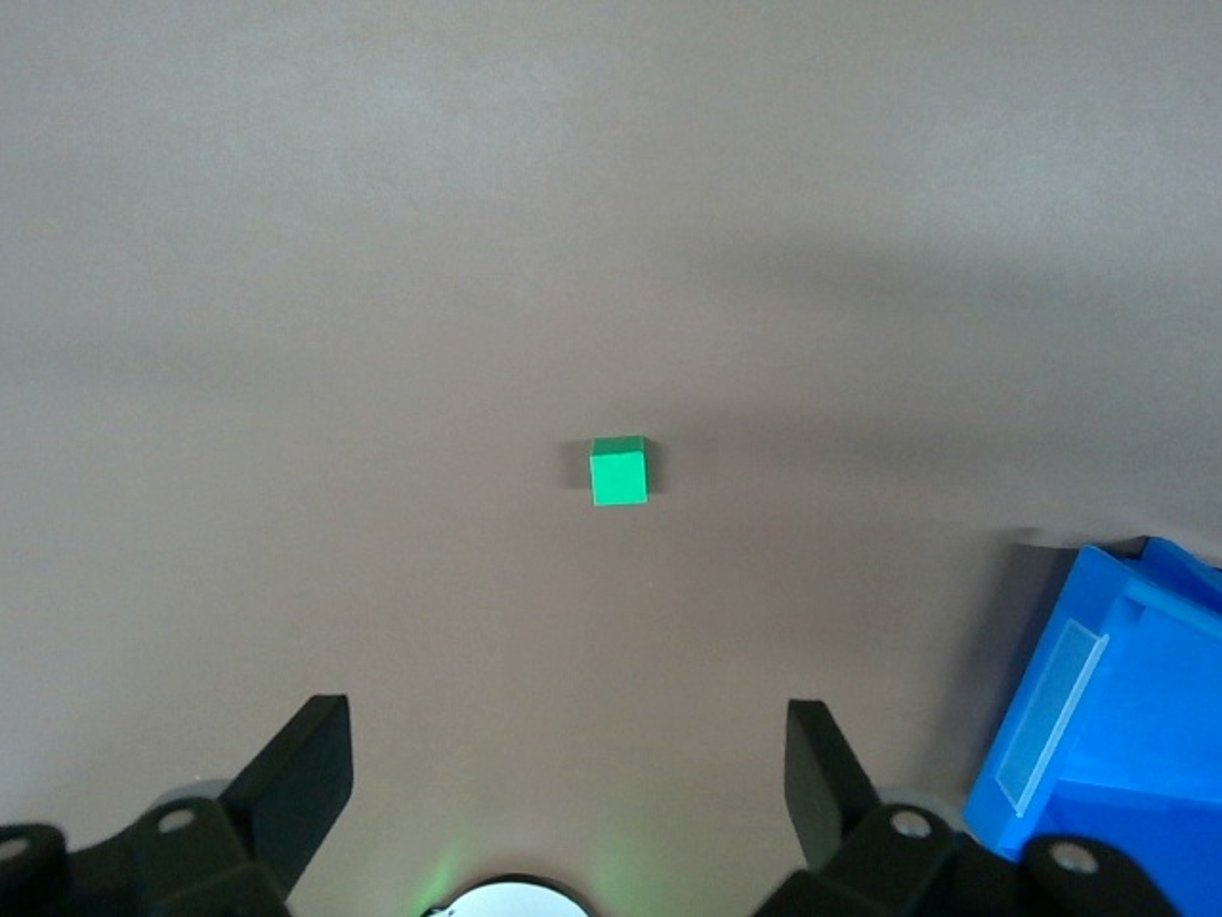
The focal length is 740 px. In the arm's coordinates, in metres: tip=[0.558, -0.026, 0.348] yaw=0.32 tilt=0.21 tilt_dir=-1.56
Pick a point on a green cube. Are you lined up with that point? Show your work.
Green cube: pixel (617, 459)
Where the gripper would land: (633, 411)
Gap right in the image ≈ -0.009 m
Gap up in the image ≈ -0.025 m
Image right, in the arm's axes = (cos(yaw), sin(yaw)) = (cos(0.32), sin(0.32)) = (0.949, 0.315)
Image up, in the arm's axes = (-sin(yaw), cos(yaw)) = (-0.315, 0.949)
Move = gap right × image right + gap up × image up = -0.009 × (0.949, 0.315) + (-0.025) × (-0.315, 0.949) = (-0.001, -0.027) m
New position = tip + move = (0.558, -0.026) + (-0.001, -0.027) = (0.557, -0.053) m
Length of the move = √((-0.001)² + (-0.027)²) = 0.027 m
Lined up (within 0.02 m)? 0.027 ≥ 0.02, so no
